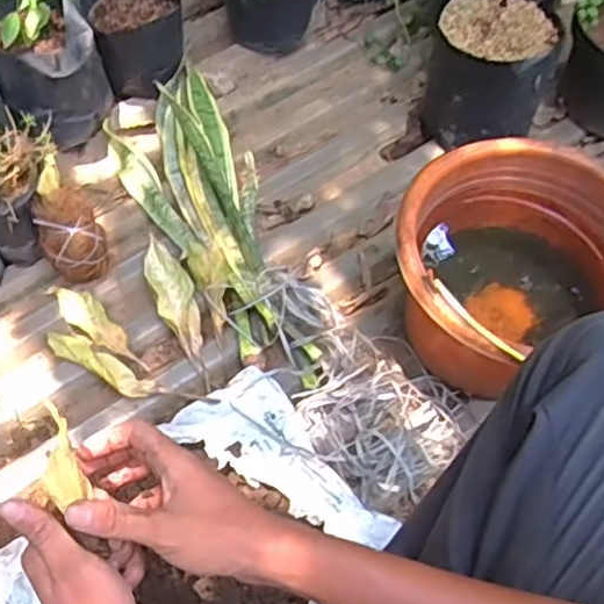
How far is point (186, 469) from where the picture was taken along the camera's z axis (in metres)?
0.43

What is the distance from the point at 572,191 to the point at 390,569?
0.56 metres

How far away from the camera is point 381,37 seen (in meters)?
1.16

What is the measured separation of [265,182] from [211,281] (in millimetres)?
213

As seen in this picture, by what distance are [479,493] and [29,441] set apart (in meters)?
0.53

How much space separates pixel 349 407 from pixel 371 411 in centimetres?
2.5

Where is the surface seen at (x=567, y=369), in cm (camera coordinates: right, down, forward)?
(16.3, 4.4, 45.3)

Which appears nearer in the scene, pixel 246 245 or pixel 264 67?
pixel 246 245

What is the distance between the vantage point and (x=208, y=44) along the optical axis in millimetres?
1173

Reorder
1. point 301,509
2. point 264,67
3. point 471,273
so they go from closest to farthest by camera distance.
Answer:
point 301,509 → point 471,273 → point 264,67

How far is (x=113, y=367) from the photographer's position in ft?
2.69

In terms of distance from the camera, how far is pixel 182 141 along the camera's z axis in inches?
39.42

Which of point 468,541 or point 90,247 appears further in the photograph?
point 90,247

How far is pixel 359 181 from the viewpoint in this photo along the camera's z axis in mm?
1028

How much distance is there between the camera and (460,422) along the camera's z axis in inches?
31.99

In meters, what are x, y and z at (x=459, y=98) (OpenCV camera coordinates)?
(0.203, -0.264, 0.987)

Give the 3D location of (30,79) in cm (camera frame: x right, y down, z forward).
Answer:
(-35.0, -28.3, 90.7)

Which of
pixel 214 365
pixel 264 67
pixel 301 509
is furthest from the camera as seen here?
pixel 264 67

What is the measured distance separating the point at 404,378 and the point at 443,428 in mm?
72

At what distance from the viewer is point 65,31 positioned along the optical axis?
954 millimetres

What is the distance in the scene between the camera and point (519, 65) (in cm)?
93.7

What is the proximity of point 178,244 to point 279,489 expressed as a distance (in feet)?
1.19
